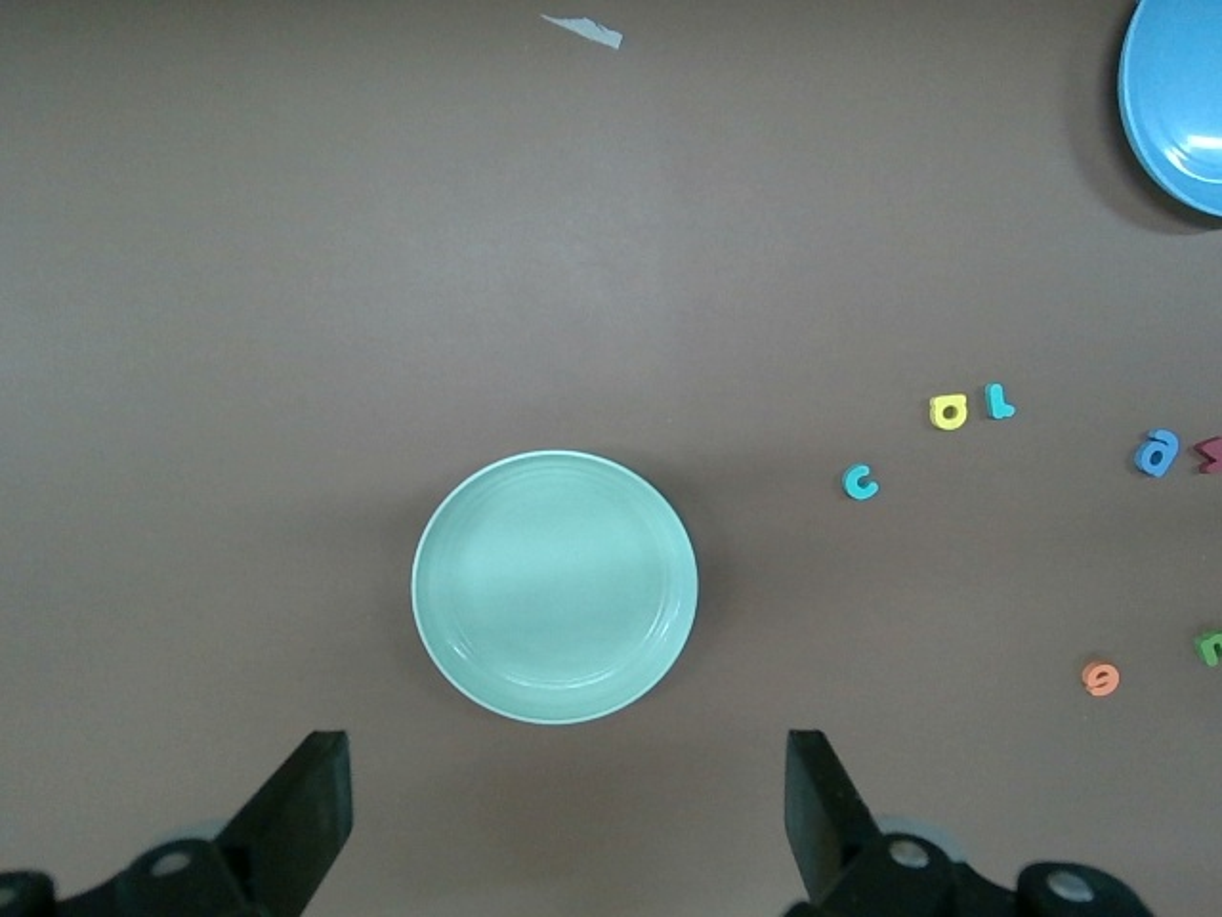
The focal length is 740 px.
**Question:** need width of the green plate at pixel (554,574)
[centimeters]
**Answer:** Roughly 19.7 cm

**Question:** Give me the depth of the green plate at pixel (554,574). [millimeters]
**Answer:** Roughly 534 mm

